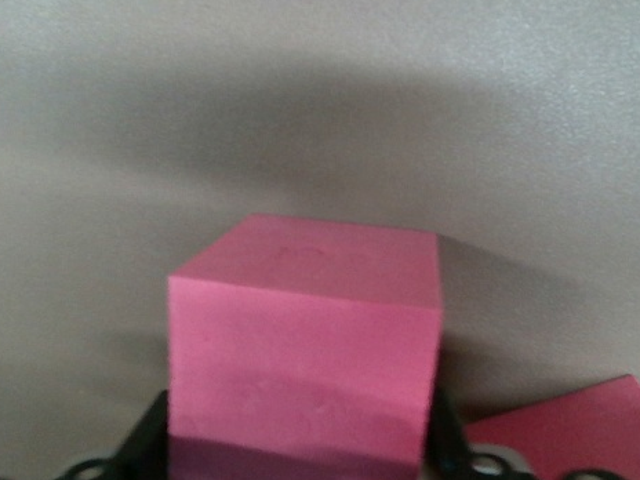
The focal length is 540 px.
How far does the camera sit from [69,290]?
19.1cm

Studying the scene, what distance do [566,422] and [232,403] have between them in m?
0.100

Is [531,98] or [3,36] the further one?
[3,36]

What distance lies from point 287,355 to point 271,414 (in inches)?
0.55

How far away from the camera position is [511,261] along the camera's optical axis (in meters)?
0.157

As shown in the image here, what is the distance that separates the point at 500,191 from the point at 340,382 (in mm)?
79

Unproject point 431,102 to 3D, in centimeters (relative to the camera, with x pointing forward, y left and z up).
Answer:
(15.0, -3.2, 3.9)

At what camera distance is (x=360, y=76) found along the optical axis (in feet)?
0.498

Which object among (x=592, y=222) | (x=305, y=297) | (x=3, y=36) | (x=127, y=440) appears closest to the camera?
(x=305, y=297)

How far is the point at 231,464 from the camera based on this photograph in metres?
0.118

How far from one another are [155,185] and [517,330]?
0.404 feet

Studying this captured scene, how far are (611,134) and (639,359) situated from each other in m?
0.068

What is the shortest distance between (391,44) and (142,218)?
0.318ft

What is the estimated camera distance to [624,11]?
13.4 cm

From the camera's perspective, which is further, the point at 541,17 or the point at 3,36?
the point at 3,36

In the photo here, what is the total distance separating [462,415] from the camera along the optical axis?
17.4cm

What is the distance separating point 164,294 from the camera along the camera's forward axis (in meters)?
0.184

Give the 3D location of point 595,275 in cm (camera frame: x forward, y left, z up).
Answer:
(15.3, -8.0, -1.0)

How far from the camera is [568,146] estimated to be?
14.5cm

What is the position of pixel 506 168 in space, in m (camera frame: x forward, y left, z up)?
(0.150, -0.054, 0.020)

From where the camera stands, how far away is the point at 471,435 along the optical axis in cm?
16.8

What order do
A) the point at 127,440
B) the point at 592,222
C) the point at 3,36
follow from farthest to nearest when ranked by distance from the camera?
the point at 3,36 > the point at 592,222 > the point at 127,440
